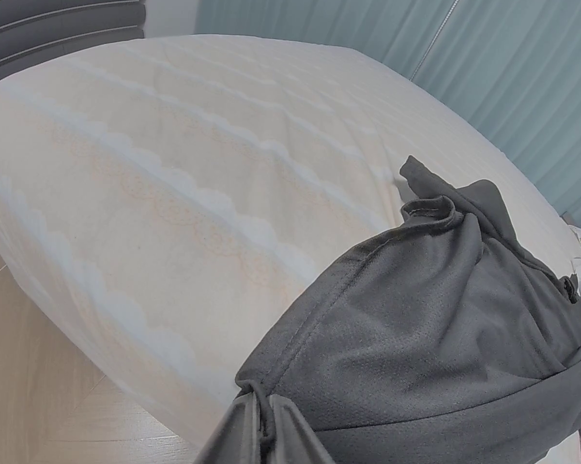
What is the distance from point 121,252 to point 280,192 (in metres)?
0.101

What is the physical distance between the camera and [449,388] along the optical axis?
10.8cm

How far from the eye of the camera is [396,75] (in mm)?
1022

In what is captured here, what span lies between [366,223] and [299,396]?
0.406 feet

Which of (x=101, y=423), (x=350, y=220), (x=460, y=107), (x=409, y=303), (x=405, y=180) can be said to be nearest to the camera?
(x=409, y=303)

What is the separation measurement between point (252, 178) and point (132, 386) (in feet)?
0.517

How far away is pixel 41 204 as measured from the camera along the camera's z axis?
10.8cm

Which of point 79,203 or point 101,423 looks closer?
point 79,203

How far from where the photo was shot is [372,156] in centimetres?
25.2

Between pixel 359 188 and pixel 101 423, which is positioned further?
pixel 101 423

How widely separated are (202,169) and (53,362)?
512 mm

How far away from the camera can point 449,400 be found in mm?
106

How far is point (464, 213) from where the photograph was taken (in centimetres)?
19.6

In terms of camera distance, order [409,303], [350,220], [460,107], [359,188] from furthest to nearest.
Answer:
[460,107], [359,188], [350,220], [409,303]

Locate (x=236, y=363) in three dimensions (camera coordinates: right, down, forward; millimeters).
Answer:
(-23, 56, 95)

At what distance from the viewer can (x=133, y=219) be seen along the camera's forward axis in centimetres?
11.7

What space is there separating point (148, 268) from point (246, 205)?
0.066 metres

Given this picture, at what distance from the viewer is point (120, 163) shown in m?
0.136

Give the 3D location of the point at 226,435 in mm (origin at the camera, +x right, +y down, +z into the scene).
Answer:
(-17, 56, 54)

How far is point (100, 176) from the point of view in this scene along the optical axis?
0.413ft

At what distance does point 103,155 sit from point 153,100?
0.088m

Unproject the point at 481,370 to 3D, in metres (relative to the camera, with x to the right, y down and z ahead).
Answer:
(0.121, 0.080, 0.120)

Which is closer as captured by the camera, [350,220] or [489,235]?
[350,220]
